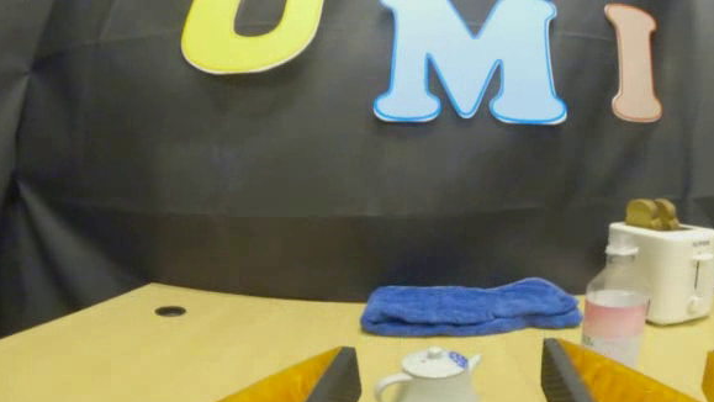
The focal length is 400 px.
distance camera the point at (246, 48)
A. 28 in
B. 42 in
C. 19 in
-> A. 28 in
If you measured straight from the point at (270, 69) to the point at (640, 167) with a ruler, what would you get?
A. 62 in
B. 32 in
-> B. 32 in
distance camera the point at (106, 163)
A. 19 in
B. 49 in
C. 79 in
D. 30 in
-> D. 30 in
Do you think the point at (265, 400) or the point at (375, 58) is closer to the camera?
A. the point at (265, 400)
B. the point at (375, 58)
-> A. the point at (265, 400)
